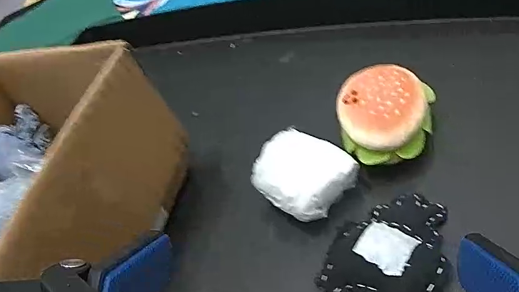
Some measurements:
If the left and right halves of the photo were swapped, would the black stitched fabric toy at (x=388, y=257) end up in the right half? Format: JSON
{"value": "no"}

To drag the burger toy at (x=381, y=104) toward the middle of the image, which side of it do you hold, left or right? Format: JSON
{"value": "left"}

